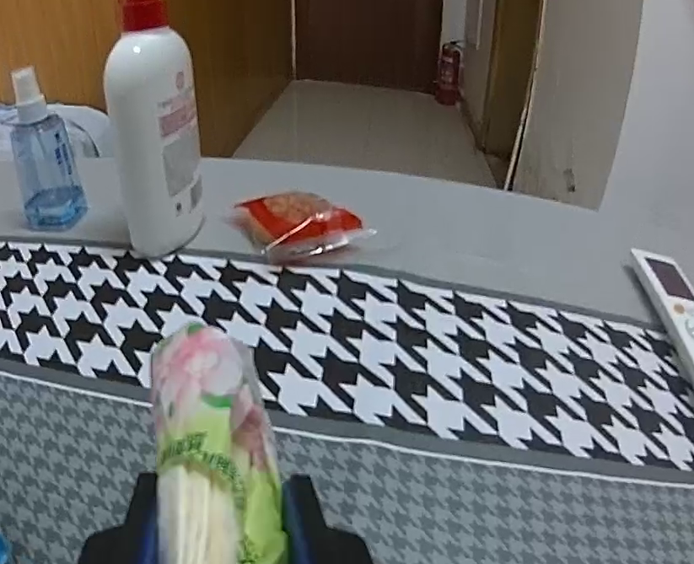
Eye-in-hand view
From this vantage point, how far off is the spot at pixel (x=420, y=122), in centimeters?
Close to 300.7 centimeters.
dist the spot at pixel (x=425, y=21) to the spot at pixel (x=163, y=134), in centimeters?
The distance is about 356.9 centimeters.
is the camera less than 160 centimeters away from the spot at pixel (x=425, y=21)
Nope
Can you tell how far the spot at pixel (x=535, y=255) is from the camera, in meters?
About 0.372 meters from the camera.
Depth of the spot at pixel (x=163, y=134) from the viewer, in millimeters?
282 millimeters.
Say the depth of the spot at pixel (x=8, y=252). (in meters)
Its depth is about 0.321 meters.
